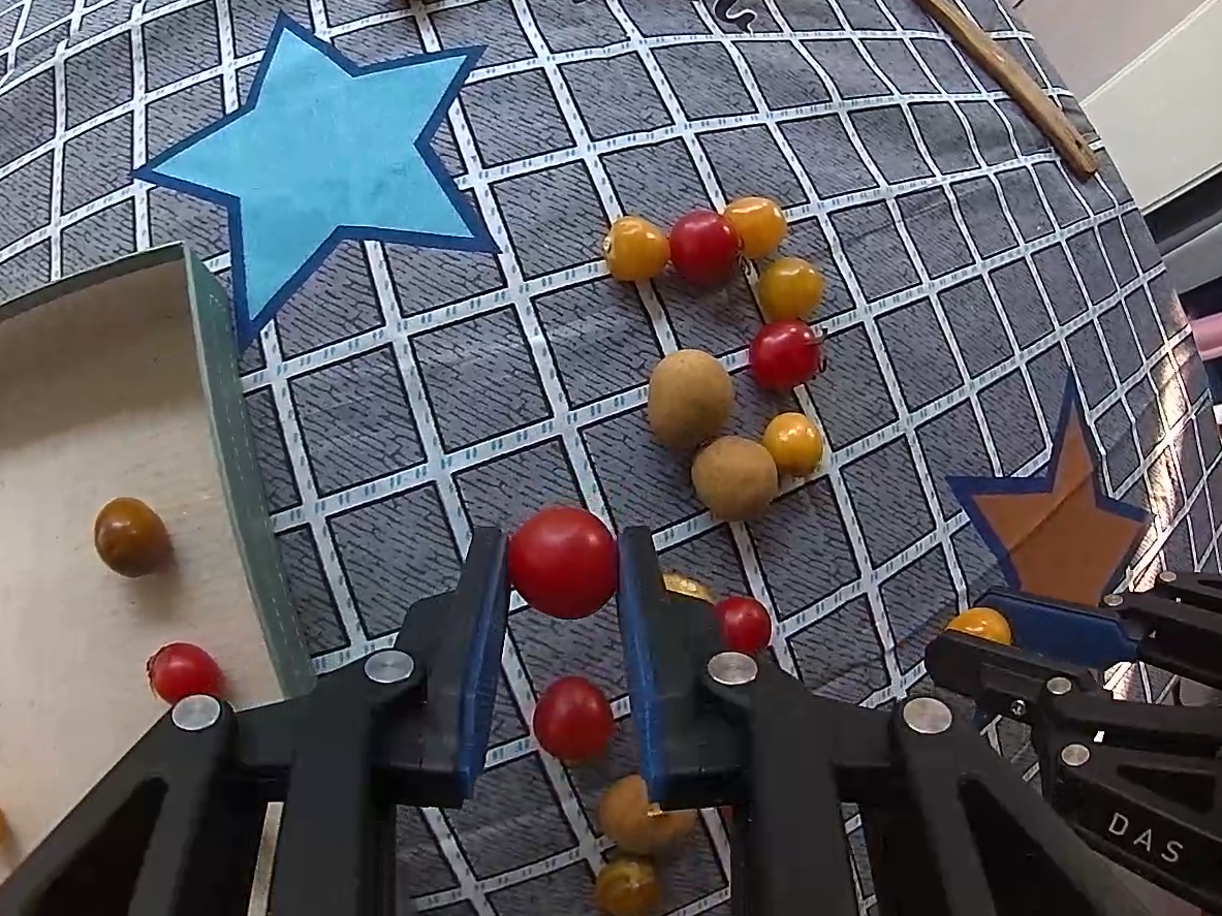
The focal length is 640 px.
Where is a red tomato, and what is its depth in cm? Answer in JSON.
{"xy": [559, 560], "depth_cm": 10.7}
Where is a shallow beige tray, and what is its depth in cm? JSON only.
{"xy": [42, 434], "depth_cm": 15.6}
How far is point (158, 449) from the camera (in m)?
0.16
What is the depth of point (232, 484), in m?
0.14
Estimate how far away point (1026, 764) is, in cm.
17.5
